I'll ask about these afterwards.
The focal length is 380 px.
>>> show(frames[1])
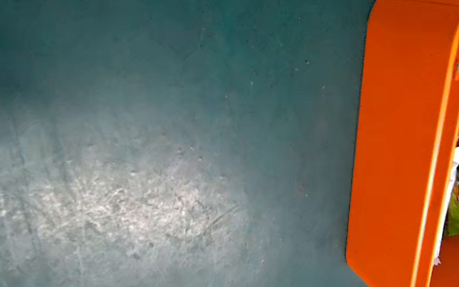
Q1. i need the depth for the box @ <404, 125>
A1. 18.7 centimetres.

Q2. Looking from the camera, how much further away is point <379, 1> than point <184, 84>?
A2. 2.6 centimetres.

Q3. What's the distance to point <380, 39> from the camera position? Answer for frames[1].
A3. 19.0 centimetres.

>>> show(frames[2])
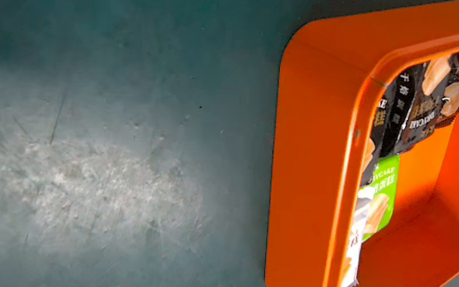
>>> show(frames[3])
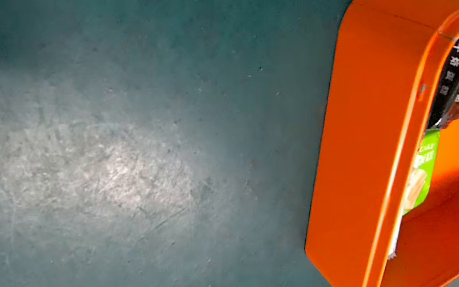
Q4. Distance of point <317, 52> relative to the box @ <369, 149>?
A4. 5.3 centimetres.

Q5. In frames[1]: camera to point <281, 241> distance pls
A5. 22.3 centimetres.

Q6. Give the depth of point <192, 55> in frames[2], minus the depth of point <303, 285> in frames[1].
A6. -8.3 centimetres.

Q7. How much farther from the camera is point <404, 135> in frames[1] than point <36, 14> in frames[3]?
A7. 5.7 centimetres.

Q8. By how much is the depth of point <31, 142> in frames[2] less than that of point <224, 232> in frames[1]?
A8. 5.5 centimetres.

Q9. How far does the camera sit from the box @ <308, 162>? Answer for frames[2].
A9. 18.2 centimetres.

